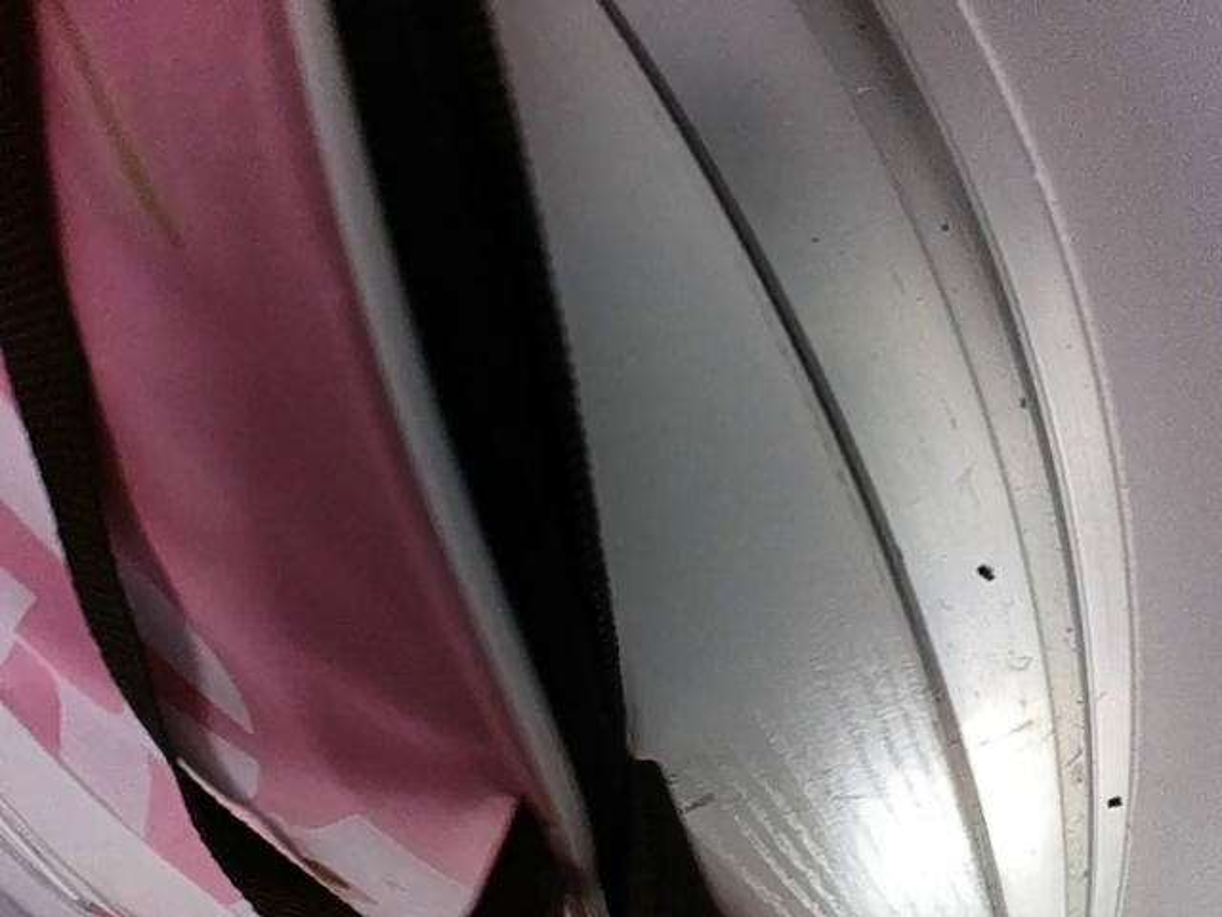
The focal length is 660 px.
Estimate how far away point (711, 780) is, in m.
0.105
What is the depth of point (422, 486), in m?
0.075
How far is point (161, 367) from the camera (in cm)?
7.5
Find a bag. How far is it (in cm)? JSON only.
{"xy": [291, 392], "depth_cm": 7.3}
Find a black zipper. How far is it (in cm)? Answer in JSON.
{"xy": [434, 104], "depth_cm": 6.1}
